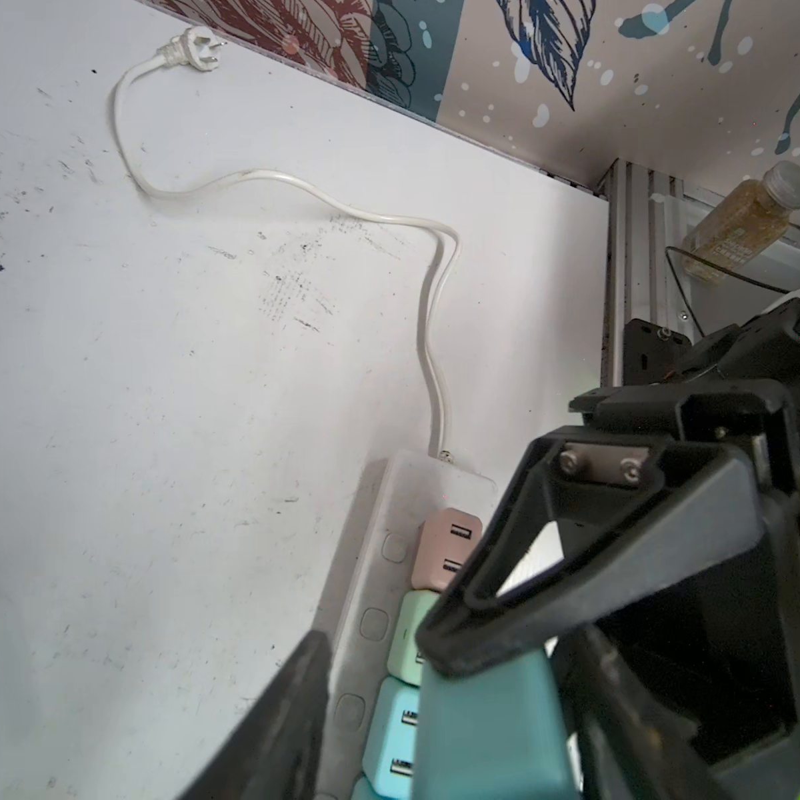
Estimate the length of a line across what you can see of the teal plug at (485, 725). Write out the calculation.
Physical span ≈ 2.4 cm
Edges: (420, 725), (563, 725)
Span in pixels = 563 - 420 = 143 px
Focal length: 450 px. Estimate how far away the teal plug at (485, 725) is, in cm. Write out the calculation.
Depth = focal length · physical span / span in pixels = 450 · 2.4 / 143 = 7.6 cm
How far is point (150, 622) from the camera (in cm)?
26.1
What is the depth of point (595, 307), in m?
0.444
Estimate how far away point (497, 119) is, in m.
0.524
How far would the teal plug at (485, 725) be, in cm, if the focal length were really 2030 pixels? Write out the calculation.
Depth = focal length · physical span / span in pixels = 2030 · 2.4 / 143 = 34.1 cm
